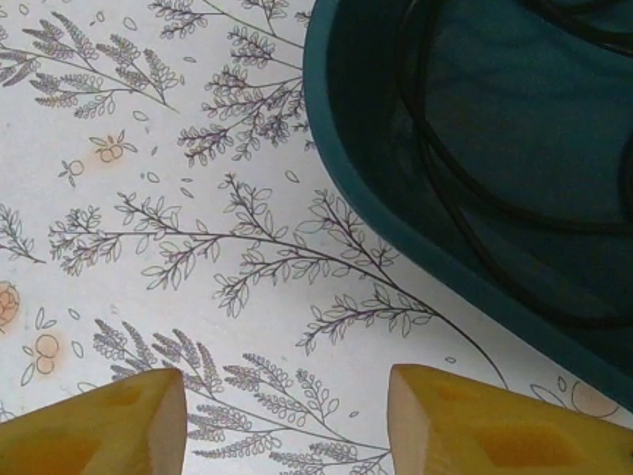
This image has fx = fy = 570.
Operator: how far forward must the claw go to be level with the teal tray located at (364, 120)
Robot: The teal tray located at (364, 120): 89 millimeters.
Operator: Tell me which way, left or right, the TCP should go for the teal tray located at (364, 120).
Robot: The teal tray located at (364, 120)? right.
